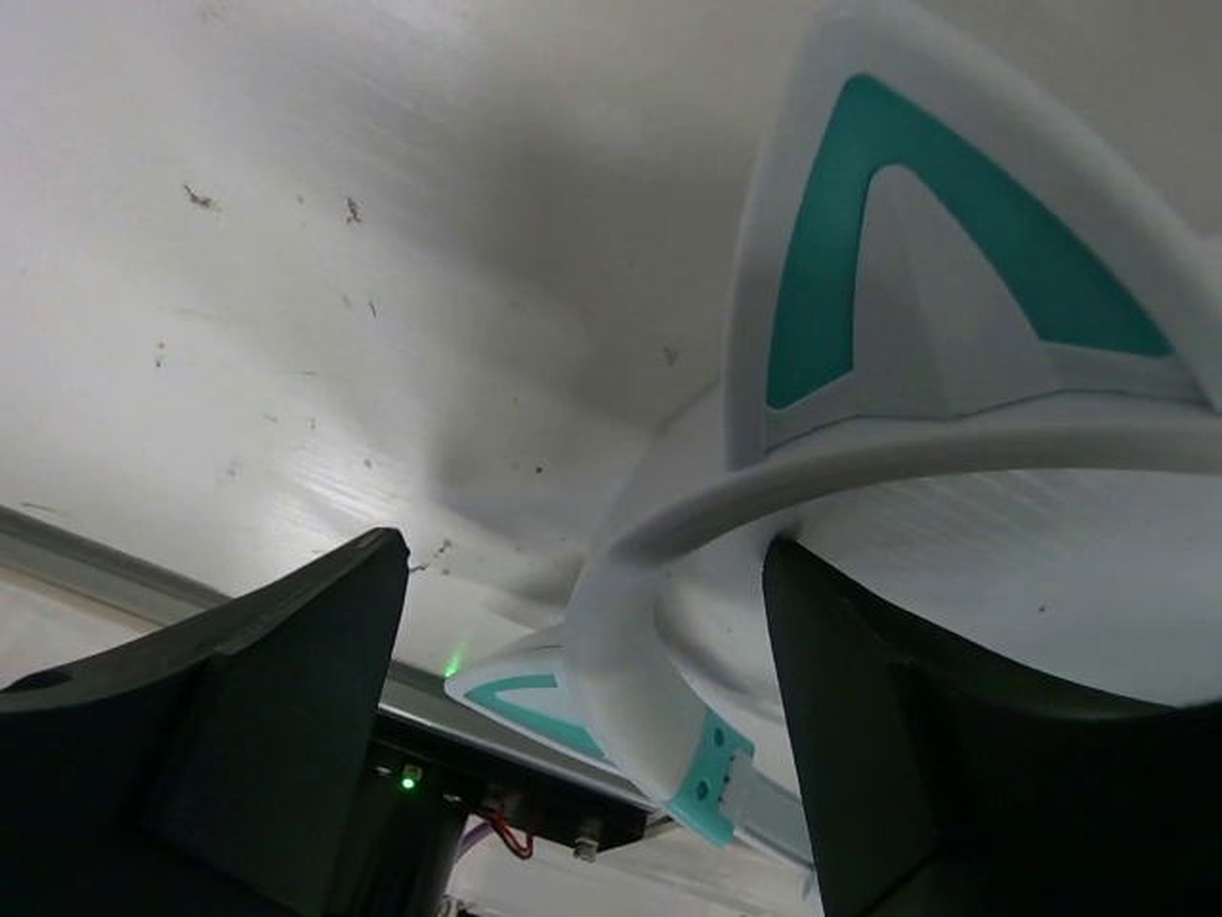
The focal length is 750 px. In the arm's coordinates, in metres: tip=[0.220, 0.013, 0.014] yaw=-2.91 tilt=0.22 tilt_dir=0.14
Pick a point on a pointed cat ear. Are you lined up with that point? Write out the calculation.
Pointed cat ear: at (951, 253)
Where the gripper would land: (580, 549)
Offset right in the image ≈ 0.040 m
Offset up in the image ≈ 0.088 m
Image right, in the arm's axes = (cos(yaw), sin(yaw)) = (cos(-2.91), sin(-2.91)) = (-0.973, -0.230)
Image up, in the arm's axes = (-sin(yaw), cos(yaw)) = (0.230, -0.973)
Move = offset right · image right + offset up · image up = 0.040 · (-0.973, -0.230) + 0.088 · (0.230, -0.973) = (-0.019, -0.095) m
Target = tip + move = (0.220, 0.013) + (-0.019, -0.095) = (0.201, -0.082) m
Length of the move = √((-0.019)² + (-0.095)²) = 0.097 m
Lined up (within 0.02 m)? 0.097 ≥ 0.02, so no
